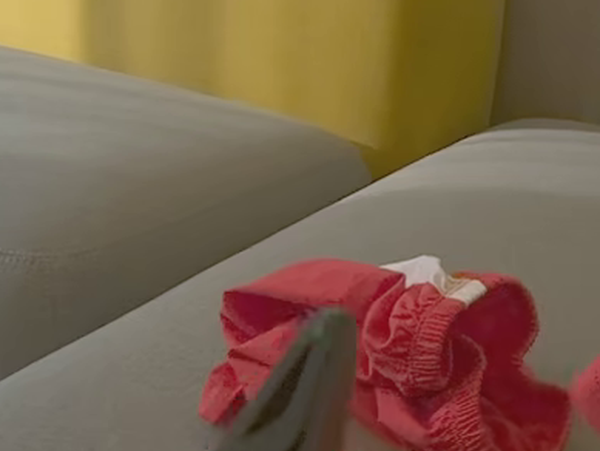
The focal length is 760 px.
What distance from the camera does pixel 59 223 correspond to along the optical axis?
2.685ft

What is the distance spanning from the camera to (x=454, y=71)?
1.152 meters

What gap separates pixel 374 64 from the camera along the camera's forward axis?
1.118m

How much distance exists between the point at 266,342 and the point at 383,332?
76mm

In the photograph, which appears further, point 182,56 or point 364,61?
point 182,56

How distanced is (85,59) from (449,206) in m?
0.864

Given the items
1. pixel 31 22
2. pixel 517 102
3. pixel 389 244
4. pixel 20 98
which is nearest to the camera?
pixel 389 244

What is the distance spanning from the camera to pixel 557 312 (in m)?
0.570

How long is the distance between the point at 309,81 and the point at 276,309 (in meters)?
0.756

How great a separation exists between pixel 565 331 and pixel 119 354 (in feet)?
1.022

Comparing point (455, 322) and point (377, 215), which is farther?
point (377, 215)

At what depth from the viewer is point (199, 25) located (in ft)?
4.197

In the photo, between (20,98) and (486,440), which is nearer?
(486,440)

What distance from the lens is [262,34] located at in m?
1.213

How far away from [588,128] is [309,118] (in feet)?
1.436

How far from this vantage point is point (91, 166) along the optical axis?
911mm

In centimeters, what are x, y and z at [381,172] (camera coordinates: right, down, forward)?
(12.1, -8.1, 116.4)

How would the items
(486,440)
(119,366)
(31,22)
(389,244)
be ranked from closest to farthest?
(486,440)
(119,366)
(389,244)
(31,22)

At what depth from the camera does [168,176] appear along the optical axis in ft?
2.965

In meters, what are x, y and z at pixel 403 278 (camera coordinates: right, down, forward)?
(0.057, 0.030, 0.431)

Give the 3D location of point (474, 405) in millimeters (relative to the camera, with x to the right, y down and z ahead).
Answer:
(85, 91, 375)

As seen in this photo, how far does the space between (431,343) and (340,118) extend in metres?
0.809

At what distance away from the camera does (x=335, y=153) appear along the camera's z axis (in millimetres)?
1086
